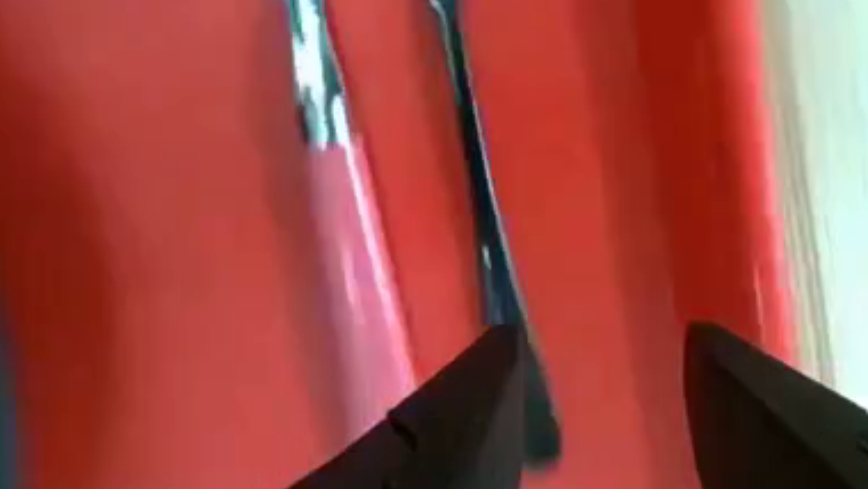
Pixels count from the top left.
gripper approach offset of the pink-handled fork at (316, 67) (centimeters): 6
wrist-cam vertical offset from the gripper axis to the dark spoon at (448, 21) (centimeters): up 4
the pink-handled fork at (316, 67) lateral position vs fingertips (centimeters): left 6
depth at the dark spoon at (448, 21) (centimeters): 17
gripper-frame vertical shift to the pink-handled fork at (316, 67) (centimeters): up 3
